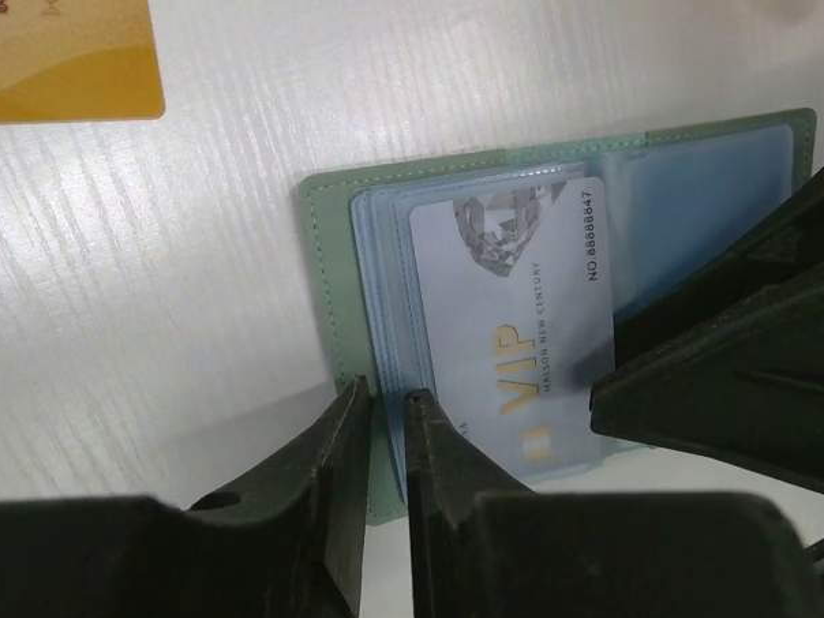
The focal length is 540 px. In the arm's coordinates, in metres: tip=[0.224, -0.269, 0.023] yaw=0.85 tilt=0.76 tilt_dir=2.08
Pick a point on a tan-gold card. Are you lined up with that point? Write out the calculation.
Tan-gold card: pixel (55, 63)
Going straight down, the gripper lands at: (387, 398)
Error right in the picture ≈ -0.075 m
Error up in the picture ≈ 0.084 m
Picture right, in the arm's axes = (cos(yaw), sin(yaw)) = (cos(0.85), sin(0.85)) = (0.660, 0.751)
Picture up, in the arm's axes = (-sin(yaw), cos(yaw)) = (-0.751, 0.660)
Move = error right · picture right + error up · picture up = -0.075 · (0.660, 0.751) + 0.084 · (-0.751, 0.660) = (-0.113, -0.001) m
Goal = tip + move = (0.224, -0.269) + (-0.113, -0.001) = (0.111, -0.270) m
Distance to move = √((-0.113)² + (-0.001)²) = 0.113 m
Lined up (within 0.02 m)? 0.113 ≥ 0.02, so no
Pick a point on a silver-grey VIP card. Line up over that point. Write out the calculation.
Silver-grey VIP card: pixel (519, 341)
Going straight down, the gripper lands at: (387, 398)
Error right in the picture ≈ 0.038 m
Error up in the picture ≈ 0.016 m
Picture right, in the arm's axes = (cos(yaw), sin(yaw)) = (cos(0.85), sin(0.85)) = (0.660, 0.751)
Picture up, in the arm's axes = (-sin(yaw), cos(yaw)) = (-0.751, 0.660)
Move = error right · picture right + error up · picture up = 0.038 · (0.660, 0.751) + 0.016 · (-0.751, 0.660) = (0.013, 0.039) m
Goal = tip + move = (0.224, -0.269) + (0.013, 0.039) = (0.237, -0.230) m
Distance to move = √(0.013² + 0.039²) = 0.041 m
Lined up before moving (within 0.02 m)? 0.041 ≥ 0.02, so no
